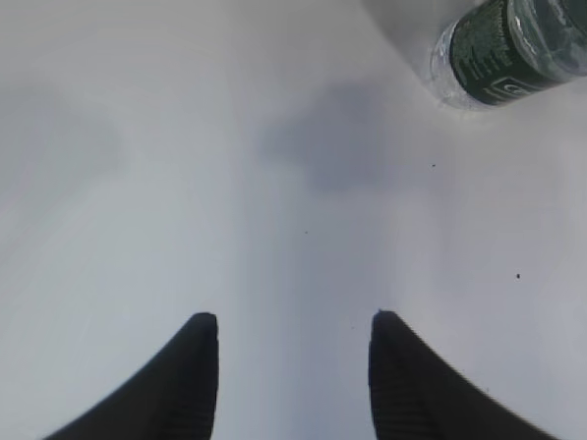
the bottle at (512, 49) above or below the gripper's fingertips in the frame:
above
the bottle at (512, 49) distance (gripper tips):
194mm
